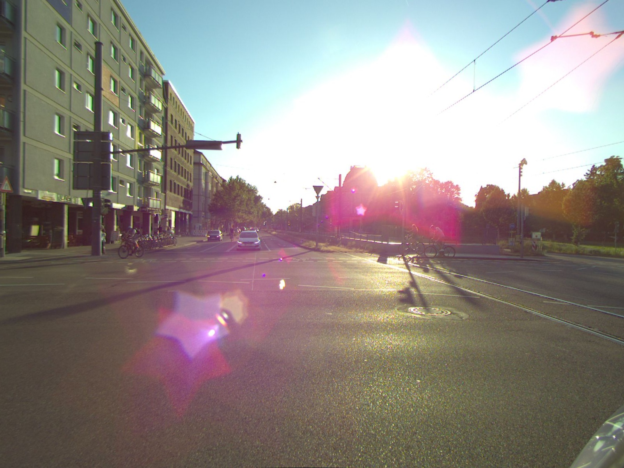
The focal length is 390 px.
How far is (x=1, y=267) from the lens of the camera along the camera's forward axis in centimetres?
1408

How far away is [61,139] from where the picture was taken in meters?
25.0

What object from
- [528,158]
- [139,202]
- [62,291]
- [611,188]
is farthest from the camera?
[611,188]

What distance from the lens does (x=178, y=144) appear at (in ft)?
71.5

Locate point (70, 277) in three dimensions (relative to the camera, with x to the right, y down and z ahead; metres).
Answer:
(-6.80, 1.19, 10.83)

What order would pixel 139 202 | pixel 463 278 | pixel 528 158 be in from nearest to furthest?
pixel 463 278, pixel 139 202, pixel 528 158

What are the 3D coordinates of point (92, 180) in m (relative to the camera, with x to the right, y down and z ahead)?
(-12.50, -2.92, 21.86)

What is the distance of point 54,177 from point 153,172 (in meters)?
22.0

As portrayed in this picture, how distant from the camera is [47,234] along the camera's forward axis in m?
27.8

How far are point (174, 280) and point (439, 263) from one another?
1157cm

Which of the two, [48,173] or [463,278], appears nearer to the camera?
[463,278]

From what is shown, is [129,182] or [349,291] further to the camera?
[129,182]

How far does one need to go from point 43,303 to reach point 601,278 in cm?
1539

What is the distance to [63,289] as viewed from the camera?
8.74m

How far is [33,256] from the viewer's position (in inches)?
780

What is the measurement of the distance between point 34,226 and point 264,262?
20054mm

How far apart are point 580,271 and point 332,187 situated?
29161 millimetres

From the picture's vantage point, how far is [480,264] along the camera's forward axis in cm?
1701

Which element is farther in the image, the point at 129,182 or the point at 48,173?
the point at 129,182

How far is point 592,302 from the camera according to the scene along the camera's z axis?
27.9ft

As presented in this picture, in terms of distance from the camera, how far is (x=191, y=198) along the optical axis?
7216cm

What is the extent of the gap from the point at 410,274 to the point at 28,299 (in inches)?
409

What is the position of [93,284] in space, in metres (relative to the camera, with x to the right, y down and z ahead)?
(-5.41, 1.21, 9.50)
